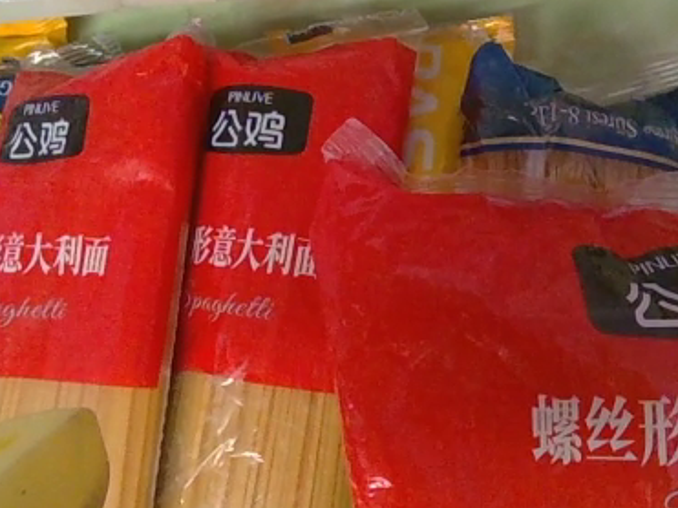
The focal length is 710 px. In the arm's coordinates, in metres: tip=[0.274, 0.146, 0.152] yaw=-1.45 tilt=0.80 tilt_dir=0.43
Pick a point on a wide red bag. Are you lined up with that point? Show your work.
Wide red bag: pixel (635, 408)
Spot straight below the gripper: (500, 415)
Error right in the picture ≈ 0.026 m
Error up in the picture ≈ 0.001 m
Picture right, in the arm's axes = (cos(yaw), sin(yaw)) = (cos(-1.45), sin(-1.45)) = (0.121, -0.993)
Picture up, in the arm's axes = (-sin(yaw), cos(yaw)) = (0.993, 0.121)
Move = error right × picture right + error up × picture up = 0.026 × (0.121, -0.993) + 0.001 × (0.993, 0.121) = (0.004, -0.026) m
New position = tip + move = (0.274, 0.146) + (0.004, -0.026) = (0.278, 0.120) m
Length of the move = √(0.004² + (-0.026)²) = 0.026 m
Lined up (within 0.02 m)? 0.026 ≥ 0.02, so no
